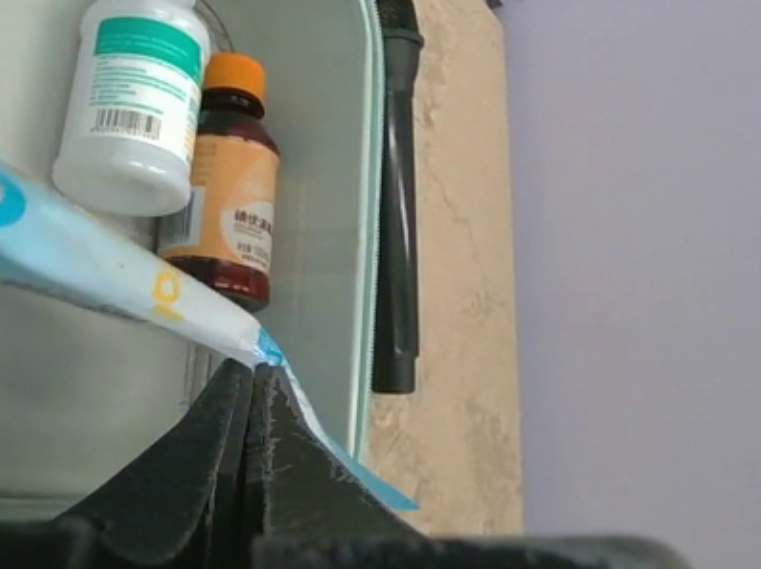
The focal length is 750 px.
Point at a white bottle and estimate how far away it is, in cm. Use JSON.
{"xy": [135, 106], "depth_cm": 23.7}
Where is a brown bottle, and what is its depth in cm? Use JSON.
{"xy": [219, 240], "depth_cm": 26.6}
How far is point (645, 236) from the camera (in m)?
0.65
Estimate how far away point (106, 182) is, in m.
0.24
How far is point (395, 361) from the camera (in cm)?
41.8
